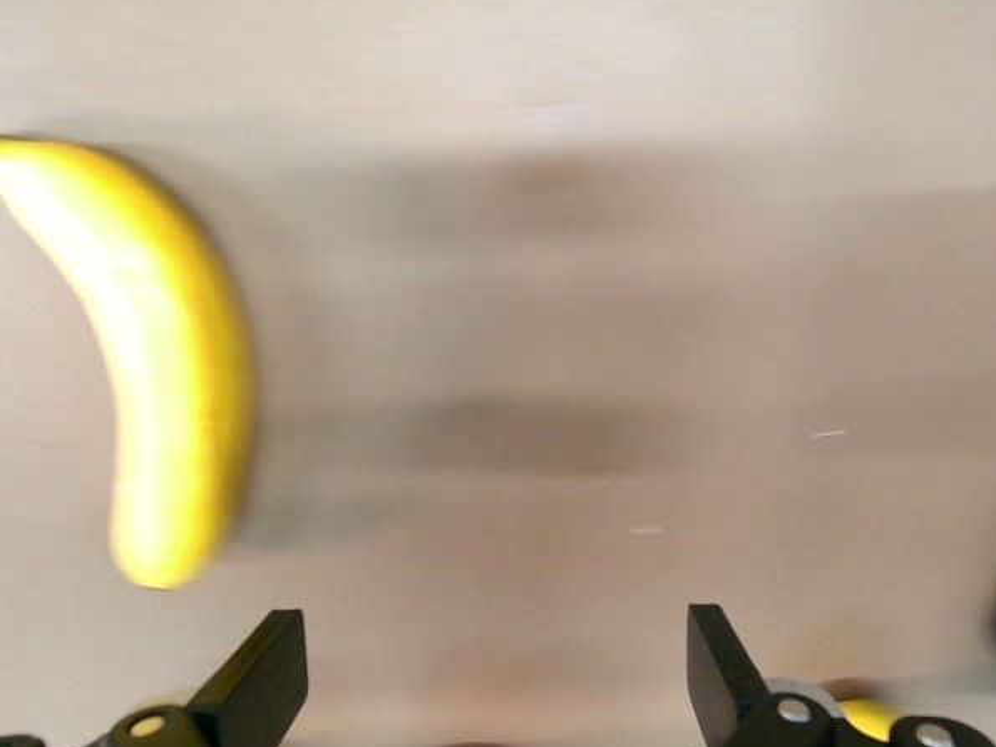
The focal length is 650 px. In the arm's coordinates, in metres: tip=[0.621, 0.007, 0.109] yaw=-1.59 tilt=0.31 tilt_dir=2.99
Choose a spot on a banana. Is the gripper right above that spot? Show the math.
Banana: pixel (159, 370)
Going straight down, the gripper lands at: (526, 415)
Error right in the image ~ -0.130 m
Error up in the image ~ 0.036 m
Image right, in the arm's axes = (cos(yaw), sin(yaw)) = (cos(-1.59), sin(-1.59)) = (-0.019, -1.000)
Image up, in the arm's axes = (-sin(yaw), cos(yaw)) = (1.000, -0.019)
Move = error right * image right + error up * image up = -0.130 * (-0.019, -1.000) + 0.036 * (1.000, -0.019) = (0.038, 0.129) m
Target = tip + move = (0.621, 0.007) + (0.038, 0.129) = (0.659, 0.136) m
Distance to move = sqrt(0.038**2 + 0.129**2) = 0.134 m
Lined up (within 0.02 m)? 0.134 >= 0.02, so no
